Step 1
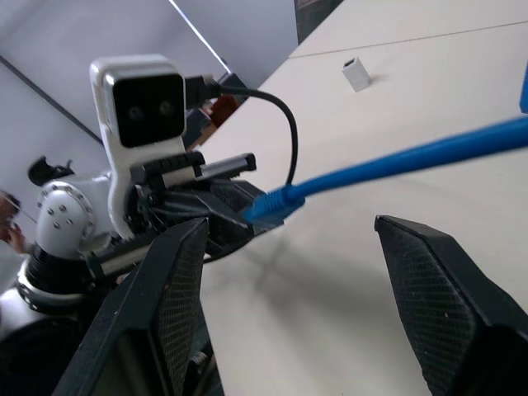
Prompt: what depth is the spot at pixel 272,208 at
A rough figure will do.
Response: About 11 cm.

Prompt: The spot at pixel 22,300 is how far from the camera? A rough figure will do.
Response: About 29 cm from the camera.

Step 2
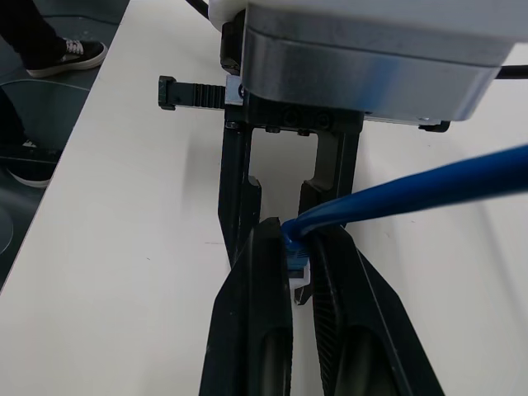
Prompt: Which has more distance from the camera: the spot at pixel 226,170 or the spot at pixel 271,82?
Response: The more distant is the spot at pixel 226,170.

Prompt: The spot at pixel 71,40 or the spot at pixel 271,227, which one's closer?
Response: The spot at pixel 271,227, by the look of it.

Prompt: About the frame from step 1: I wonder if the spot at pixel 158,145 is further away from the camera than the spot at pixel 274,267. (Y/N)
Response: N

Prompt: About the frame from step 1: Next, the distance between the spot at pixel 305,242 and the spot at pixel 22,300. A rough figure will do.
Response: Roughly 26 cm in a straight line.

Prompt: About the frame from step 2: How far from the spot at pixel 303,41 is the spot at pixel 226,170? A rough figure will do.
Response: 6 cm or so.

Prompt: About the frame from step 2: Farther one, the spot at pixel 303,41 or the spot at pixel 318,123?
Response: The spot at pixel 318,123 is the more distant one.

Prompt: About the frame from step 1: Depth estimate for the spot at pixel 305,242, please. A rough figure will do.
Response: Close to 27 cm.

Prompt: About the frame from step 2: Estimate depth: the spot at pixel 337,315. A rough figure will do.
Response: Close to 6 cm.

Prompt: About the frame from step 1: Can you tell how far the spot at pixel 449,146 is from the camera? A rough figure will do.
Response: Roughly 7 cm.

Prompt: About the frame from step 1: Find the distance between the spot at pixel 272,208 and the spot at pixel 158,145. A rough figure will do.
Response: Close to 10 cm.

